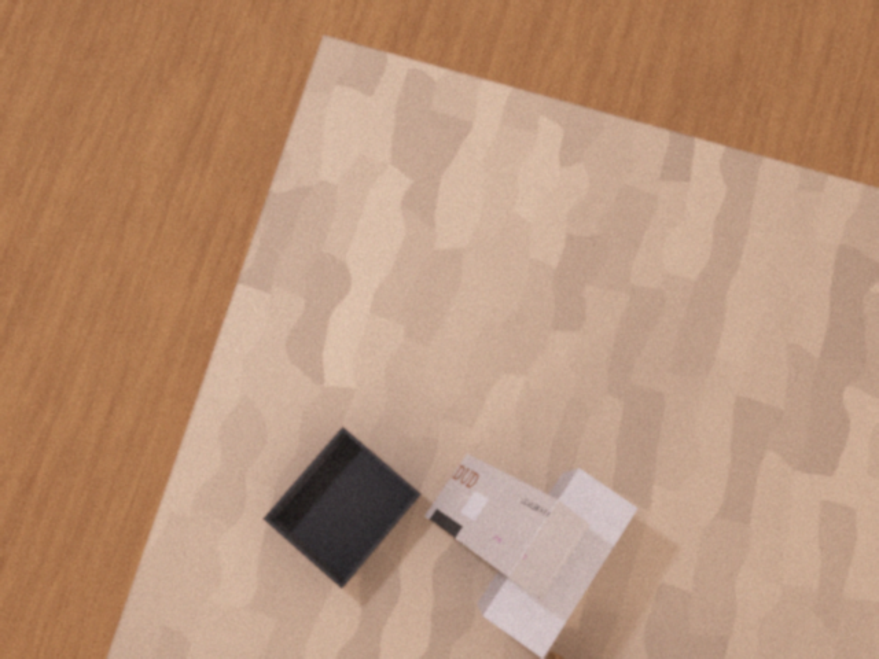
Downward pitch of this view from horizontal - 79 degrees
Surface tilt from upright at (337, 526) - 90 degrees
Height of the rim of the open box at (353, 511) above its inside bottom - 0.029 m
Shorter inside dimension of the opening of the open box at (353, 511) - 0.059 m
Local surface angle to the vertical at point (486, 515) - 29 degrees
